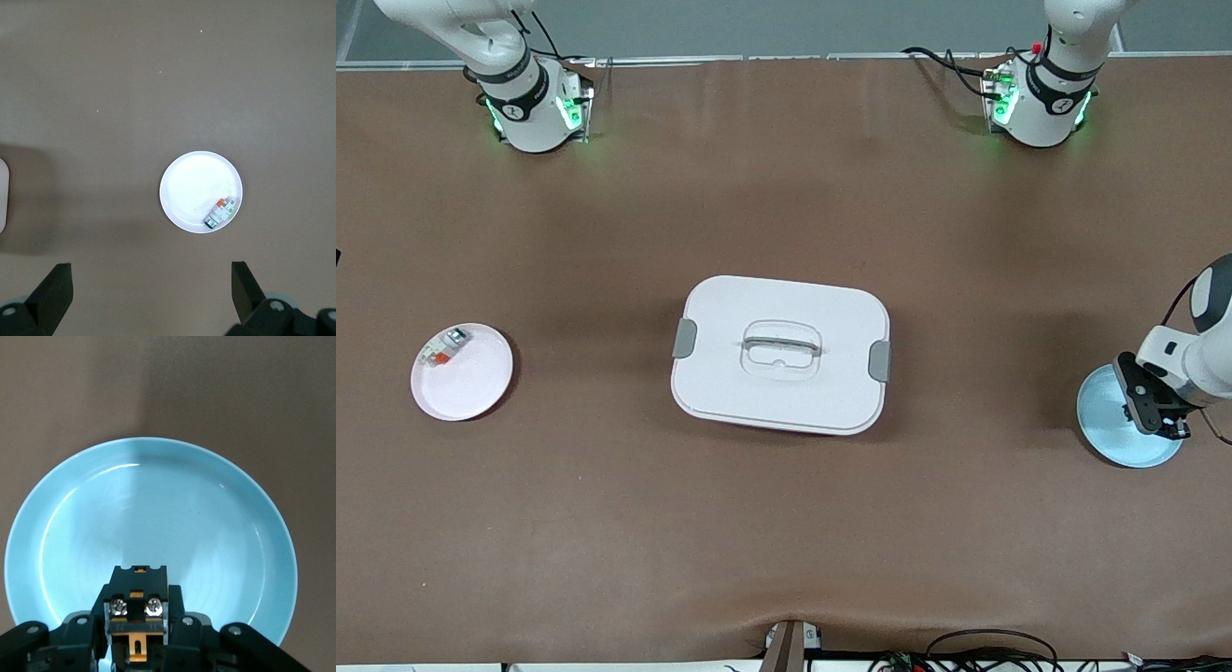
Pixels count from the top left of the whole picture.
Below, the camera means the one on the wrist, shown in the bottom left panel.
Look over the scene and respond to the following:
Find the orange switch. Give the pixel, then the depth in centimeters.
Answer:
[136, 594], 12.1 centimeters

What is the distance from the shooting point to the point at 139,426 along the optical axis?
173 millimetres

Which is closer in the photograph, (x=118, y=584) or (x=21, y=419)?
(x=118, y=584)

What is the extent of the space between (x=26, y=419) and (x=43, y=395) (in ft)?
0.064

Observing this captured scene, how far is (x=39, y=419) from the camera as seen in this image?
173 millimetres

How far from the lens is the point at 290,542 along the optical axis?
164 millimetres

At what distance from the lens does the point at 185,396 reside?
16.9 centimetres

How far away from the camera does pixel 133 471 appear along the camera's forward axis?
6.69 inches

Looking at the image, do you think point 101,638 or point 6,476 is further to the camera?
point 6,476

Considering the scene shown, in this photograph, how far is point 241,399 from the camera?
16.9cm

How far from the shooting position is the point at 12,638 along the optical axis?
0.329ft

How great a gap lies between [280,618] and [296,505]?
0.074 m

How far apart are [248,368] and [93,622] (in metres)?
0.164

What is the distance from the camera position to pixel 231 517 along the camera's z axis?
175 mm

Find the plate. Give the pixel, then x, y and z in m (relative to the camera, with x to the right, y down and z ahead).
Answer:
(143, 505), at (-0.016, 0.001, 0.175)

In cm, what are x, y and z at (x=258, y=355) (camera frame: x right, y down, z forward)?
(5.4, -8.9, 16.5)

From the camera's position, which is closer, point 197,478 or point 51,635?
point 51,635

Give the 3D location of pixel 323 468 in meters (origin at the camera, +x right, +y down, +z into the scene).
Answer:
(0.099, -0.022, 0.175)

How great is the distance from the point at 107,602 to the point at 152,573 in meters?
0.032
